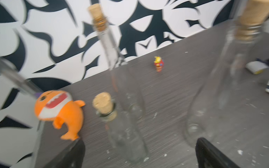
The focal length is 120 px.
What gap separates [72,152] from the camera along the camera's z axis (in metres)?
0.084

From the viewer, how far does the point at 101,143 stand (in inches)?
15.75

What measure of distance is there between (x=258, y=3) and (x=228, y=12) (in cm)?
83.2

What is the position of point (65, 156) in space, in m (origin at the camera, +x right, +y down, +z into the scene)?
(-0.044, 0.043, 0.077)

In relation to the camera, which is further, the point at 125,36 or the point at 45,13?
the point at 125,36

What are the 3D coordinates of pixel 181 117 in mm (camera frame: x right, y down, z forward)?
(157, 105, 392)

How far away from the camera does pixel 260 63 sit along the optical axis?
16.55 inches

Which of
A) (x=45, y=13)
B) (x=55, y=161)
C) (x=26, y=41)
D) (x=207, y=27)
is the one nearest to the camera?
(x=55, y=161)

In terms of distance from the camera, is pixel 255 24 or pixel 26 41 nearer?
pixel 255 24

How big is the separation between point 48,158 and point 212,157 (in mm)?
510

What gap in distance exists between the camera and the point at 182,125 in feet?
1.234

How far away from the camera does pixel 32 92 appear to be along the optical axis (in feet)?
1.855

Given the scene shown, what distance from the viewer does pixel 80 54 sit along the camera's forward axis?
54.7cm

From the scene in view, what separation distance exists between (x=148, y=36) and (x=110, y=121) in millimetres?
526

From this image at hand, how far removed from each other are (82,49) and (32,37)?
0.566ft

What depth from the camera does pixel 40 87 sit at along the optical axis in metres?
0.584

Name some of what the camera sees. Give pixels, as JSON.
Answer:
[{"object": "shorter corked bottle", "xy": [126, 137]}, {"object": "task bottle", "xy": [221, 87]}]

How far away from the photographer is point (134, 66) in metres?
0.607
